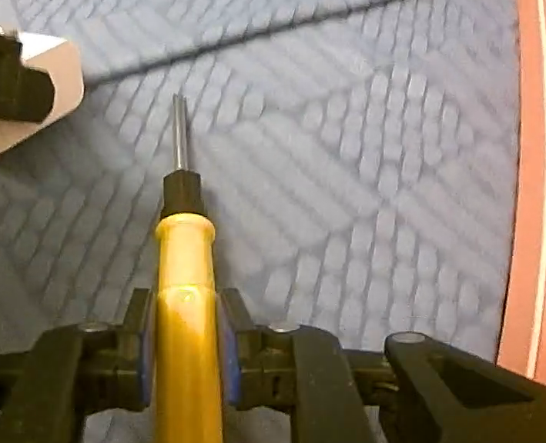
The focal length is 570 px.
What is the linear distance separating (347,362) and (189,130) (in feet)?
0.542

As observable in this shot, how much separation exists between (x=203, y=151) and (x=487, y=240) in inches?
4.79

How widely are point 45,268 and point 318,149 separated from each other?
0.391ft

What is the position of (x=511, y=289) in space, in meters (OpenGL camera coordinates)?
(0.090, -0.027, -0.199)

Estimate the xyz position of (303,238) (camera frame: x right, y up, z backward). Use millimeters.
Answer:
(12, -6, -212)

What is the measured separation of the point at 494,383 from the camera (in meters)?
0.079

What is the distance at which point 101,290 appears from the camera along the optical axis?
0.194 m

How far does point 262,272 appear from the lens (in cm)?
20.4

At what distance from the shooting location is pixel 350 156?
0.234 meters

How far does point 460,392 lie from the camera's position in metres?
0.083

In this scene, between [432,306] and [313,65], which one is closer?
[432,306]

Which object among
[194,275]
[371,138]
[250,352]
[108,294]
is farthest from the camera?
[371,138]

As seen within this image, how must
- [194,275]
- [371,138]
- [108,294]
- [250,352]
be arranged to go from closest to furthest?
[250,352] < [194,275] < [108,294] < [371,138]

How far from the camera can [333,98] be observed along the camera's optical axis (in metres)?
0.248

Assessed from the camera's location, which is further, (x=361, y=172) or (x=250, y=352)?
(x=361, y=172)

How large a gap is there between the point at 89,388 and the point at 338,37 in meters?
0.228

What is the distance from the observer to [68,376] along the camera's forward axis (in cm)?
7.6

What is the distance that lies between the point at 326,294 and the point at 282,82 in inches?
4.05

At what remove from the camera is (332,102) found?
24.8cm

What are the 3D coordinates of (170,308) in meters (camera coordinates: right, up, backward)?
(-0.024, -0.020, -0.130)

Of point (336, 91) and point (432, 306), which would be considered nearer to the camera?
point (432, 306)

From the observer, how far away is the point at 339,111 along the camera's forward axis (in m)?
0.245

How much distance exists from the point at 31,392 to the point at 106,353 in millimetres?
22
